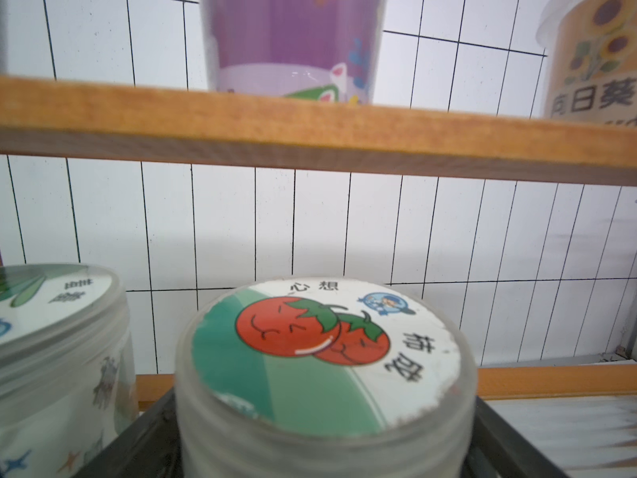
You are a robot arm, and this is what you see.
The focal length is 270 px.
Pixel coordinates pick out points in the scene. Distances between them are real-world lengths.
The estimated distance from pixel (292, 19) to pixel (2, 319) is 10.9 centimetres.
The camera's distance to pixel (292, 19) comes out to 6.5 centimetres.
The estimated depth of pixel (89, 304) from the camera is 8.2 centimetres.
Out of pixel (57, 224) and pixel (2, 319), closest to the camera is pixel (2, 319).
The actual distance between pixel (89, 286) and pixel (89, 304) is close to 1.6 centimetres.
